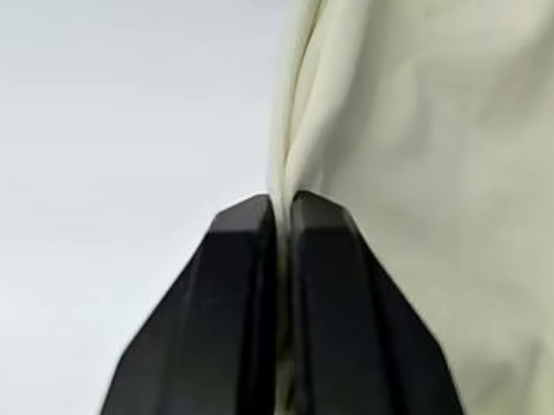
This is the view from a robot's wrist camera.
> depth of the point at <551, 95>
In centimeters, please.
17.9 cm or so.
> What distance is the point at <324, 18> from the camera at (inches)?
It's about 4.3 in away.
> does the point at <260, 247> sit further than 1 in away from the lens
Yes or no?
Yes.
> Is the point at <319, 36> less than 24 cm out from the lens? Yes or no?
Yes.
